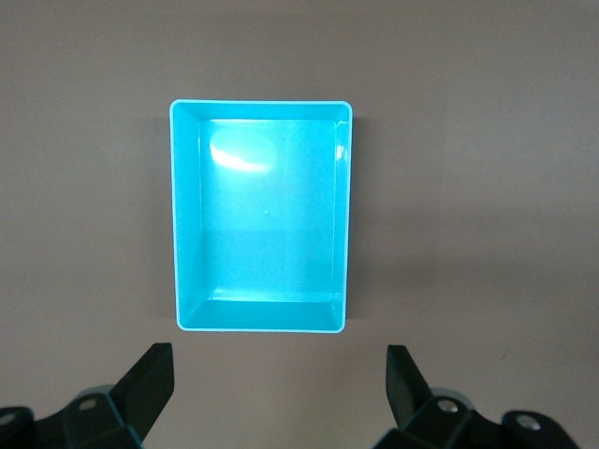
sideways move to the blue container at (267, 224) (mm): 48 left
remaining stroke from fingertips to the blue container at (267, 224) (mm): 438
